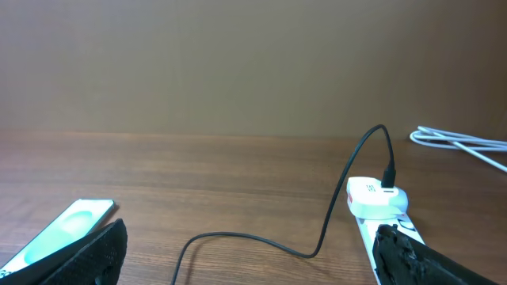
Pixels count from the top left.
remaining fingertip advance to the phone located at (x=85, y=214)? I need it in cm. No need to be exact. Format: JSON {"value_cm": 22}
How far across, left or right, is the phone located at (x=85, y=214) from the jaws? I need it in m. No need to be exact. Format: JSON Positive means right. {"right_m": -0.25}
